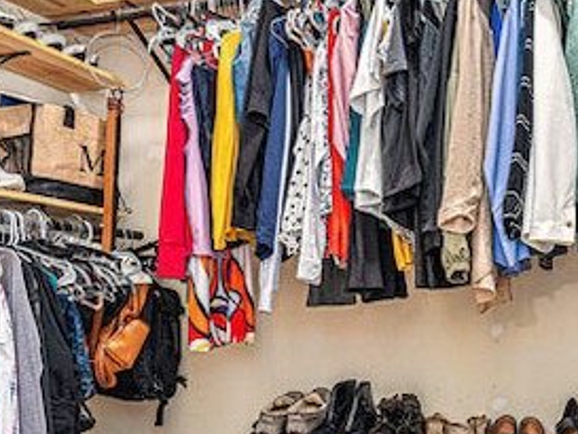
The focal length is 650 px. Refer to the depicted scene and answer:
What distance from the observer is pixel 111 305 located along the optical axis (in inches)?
98.5

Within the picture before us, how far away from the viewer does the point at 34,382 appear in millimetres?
1896

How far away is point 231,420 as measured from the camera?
8.39 ft

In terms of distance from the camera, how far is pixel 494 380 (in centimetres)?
207

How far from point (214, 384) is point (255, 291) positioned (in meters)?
0.50

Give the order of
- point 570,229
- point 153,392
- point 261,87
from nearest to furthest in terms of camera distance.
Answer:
point 570,229 → point 261,87 → point 153,392

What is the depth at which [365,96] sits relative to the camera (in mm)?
1832

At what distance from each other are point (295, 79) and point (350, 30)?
8.8 inches

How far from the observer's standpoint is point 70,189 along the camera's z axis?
99.5 inches

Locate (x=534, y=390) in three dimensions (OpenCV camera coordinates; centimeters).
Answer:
(82, 58, 200)

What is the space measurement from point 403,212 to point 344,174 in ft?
0.65

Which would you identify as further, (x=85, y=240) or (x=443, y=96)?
(x=85, y=240)

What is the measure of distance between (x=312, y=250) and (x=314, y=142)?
0.31m

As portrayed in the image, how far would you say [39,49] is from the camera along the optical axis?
2446 mm

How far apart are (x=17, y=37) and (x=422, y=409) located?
70.5 inches

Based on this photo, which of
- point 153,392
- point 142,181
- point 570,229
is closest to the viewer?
point 570,229

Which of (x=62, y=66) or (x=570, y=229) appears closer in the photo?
(x=570, y=229)

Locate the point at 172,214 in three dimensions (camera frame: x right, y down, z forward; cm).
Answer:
(-35, 0, 219)

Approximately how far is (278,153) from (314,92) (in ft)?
0.68

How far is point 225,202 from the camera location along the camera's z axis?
6.82ft

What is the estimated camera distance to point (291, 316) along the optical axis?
8.11 feet

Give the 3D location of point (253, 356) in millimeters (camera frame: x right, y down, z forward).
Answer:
(-130, 548, 2534)

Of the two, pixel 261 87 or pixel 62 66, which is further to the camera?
pixel 62 66
